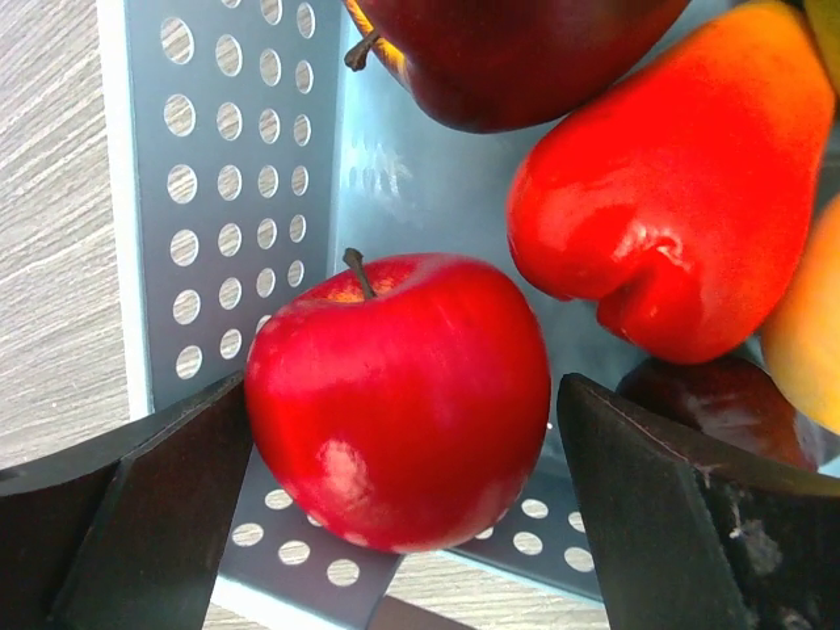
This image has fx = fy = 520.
**Question:** Which lies at a smaller distance from the gripper's fingertips, the shiny red apple near (x=407, y=355) or the red-orange pear-shaped fruit near (x=670, y=184)?
**Answer:** the shiny red apple

**Question:** To avoid the dark red apple near (x=512, y=53), does the gripper go right or left?
**Answer:** left

**Question:** If the shiny red apple near (x=407, y=355) were slid to the dark red apple near (x=512, y=53), which way would it move in the image, down or up?
**Answer:** up

